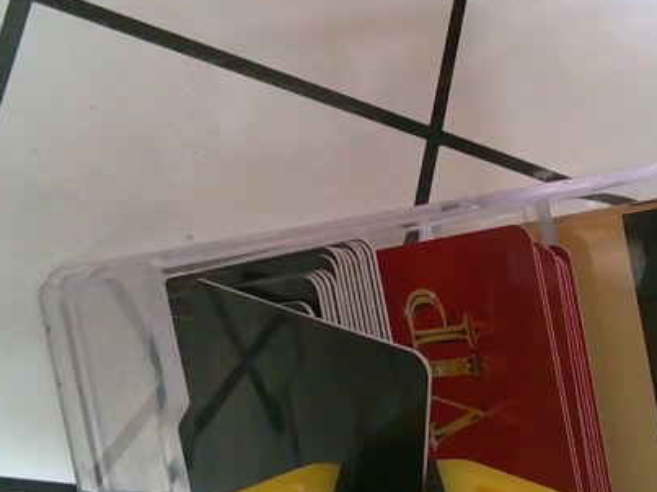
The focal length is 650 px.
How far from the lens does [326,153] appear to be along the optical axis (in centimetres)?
16.0

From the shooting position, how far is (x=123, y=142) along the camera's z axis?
0.473 ft

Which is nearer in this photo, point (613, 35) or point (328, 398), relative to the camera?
point (328, 398)

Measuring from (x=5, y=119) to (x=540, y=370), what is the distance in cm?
11.6

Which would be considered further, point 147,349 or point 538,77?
point 538,77

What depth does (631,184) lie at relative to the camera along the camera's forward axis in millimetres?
192

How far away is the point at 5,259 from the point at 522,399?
0.105 metres

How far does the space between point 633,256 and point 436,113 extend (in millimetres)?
75

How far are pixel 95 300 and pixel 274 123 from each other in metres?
0.057

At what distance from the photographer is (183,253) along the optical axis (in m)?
0.146

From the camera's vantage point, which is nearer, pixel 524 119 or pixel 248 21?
pixel 248 21

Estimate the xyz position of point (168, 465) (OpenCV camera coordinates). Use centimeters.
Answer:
(-3.4, 4.7, 13.9)

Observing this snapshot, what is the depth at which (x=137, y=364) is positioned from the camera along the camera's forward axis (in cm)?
14.1

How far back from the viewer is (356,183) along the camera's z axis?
162 millimetres

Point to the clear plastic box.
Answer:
[108,352]

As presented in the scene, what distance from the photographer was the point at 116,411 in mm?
139

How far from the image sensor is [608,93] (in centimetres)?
19.3

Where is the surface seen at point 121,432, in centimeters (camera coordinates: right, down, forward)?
(-4.4, 4.0, 13.9)
